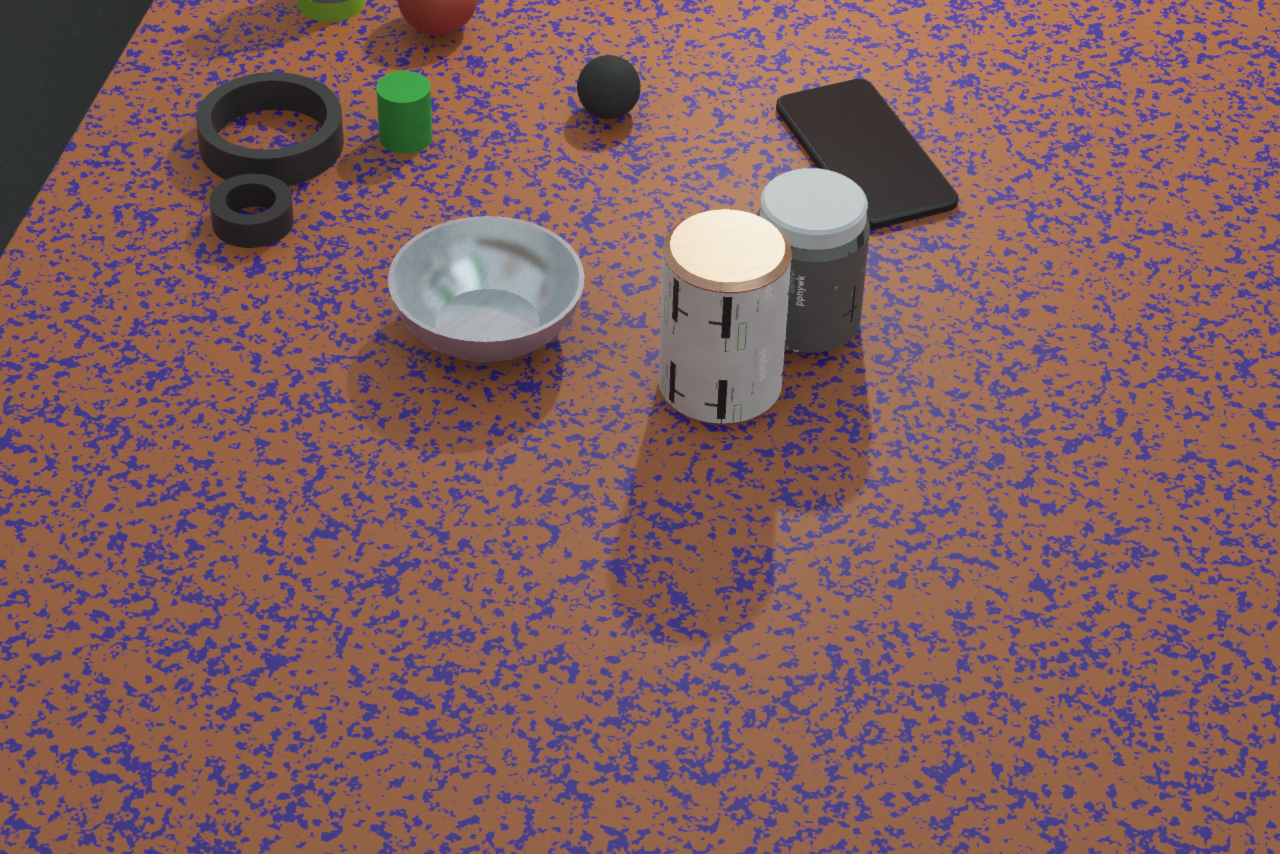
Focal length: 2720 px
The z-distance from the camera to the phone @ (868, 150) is 5.9 ft.
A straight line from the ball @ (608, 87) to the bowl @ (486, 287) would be 0.6 ft long.
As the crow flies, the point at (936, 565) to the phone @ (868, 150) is 1.2 ft.
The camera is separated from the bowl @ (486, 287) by 5.6 ft.
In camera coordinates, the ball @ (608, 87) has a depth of 5.9 ft.
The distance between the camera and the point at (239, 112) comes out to 6.0 ft.
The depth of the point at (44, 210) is 5.7 ft.
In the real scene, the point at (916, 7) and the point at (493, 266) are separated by 1.4 ft, point to point.
